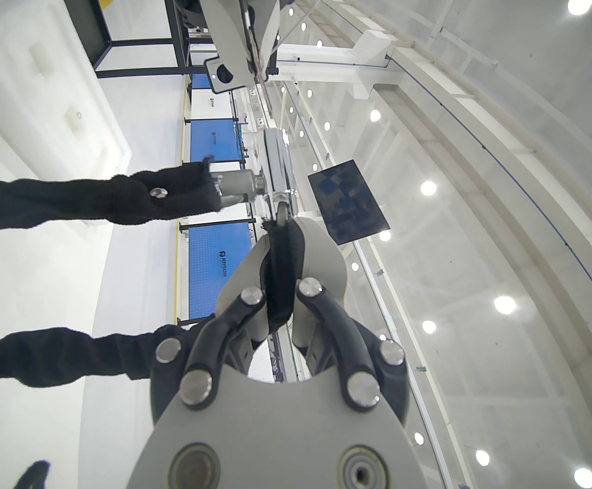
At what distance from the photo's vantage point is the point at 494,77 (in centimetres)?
294.0

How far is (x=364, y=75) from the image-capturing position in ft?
13.539

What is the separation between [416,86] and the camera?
12.394ft

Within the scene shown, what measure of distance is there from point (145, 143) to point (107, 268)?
155.1 centimetres

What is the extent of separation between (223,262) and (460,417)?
4202 mm

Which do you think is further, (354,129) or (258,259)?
(354,129)

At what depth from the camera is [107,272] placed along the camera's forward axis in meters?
1.438

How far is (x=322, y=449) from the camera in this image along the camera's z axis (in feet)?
0.157

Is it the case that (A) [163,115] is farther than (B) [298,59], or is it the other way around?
(B) [298,59]

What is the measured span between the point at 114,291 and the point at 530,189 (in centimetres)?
450.4

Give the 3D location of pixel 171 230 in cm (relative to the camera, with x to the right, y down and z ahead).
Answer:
(-157.2, -10.7, 282.7)

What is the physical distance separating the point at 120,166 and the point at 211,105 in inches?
198.27

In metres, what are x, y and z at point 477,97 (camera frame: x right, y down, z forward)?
(2.821, -2.172, 3.178)

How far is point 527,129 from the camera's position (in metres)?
2.827

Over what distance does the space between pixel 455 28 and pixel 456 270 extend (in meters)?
3.744

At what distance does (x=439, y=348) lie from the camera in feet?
11.292

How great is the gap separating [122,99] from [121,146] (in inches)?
84.36

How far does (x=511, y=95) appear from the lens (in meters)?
2.855

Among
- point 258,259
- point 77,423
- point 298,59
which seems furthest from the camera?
point 298,59

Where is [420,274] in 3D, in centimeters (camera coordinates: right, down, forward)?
(216.5, 60.6, 374.5)

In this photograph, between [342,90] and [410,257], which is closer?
[410,257]

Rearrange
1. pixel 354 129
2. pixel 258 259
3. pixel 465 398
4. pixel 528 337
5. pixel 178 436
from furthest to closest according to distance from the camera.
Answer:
pixel 354 129
pixel 465 398
pixel 528 337
pixel 258 259
pixel 178 436

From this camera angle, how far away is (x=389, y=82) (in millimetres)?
4214
